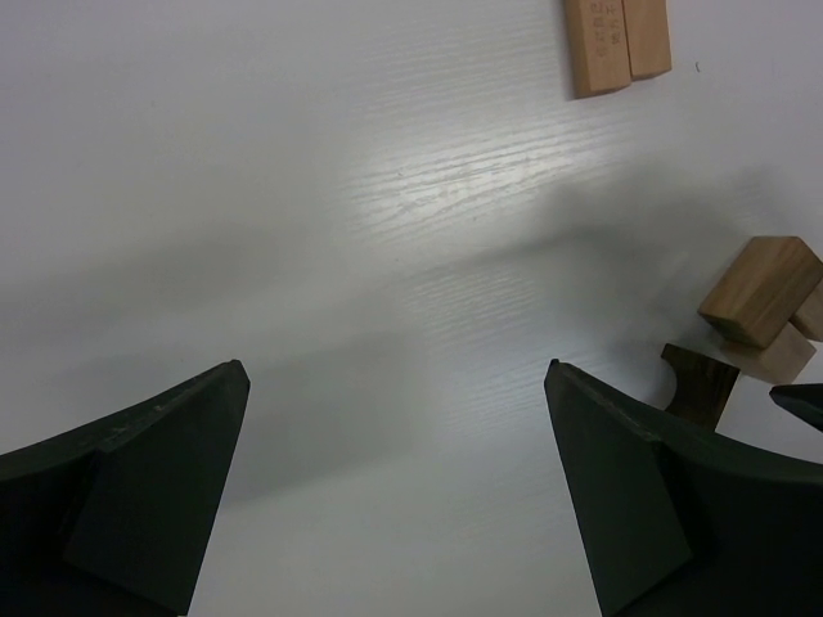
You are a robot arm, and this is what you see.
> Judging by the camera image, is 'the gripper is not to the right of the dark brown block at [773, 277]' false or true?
true
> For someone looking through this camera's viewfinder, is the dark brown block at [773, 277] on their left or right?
right
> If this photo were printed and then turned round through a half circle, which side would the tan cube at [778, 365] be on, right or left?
left
